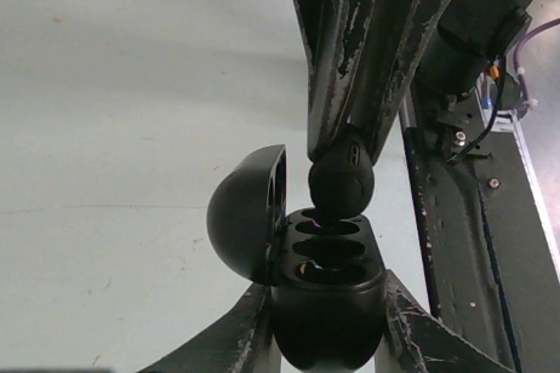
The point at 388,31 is 29.3 cm above the table.
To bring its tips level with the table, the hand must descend 23.3 cm.
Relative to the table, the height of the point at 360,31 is 29.2 cm.
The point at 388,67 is 28.6 cm above the table.
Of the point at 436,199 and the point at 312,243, the point at 436,199 is lower.
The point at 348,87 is 28.1 cm above the table.
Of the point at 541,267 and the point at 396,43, the point at 396,43 is higher.
